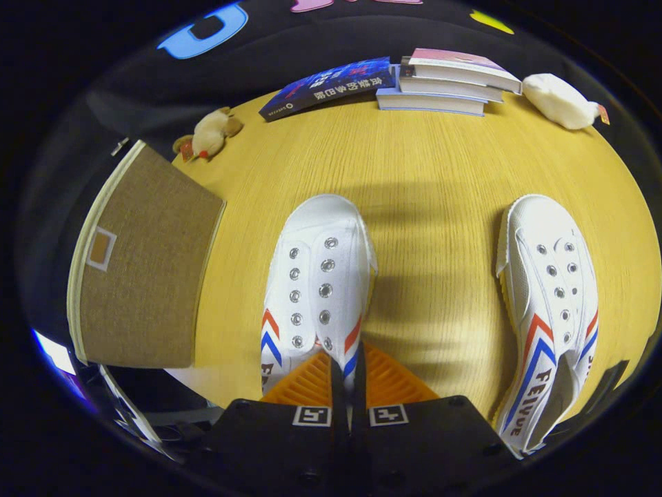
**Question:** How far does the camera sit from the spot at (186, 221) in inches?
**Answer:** 9.4

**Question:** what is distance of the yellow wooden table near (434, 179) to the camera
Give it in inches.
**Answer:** 8.1

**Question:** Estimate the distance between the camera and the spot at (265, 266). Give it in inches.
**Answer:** 9.0

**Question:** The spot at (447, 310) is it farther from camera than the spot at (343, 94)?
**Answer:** Nope

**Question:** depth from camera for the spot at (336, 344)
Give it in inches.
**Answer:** 4.7

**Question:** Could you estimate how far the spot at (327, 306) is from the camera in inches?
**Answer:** 5.2

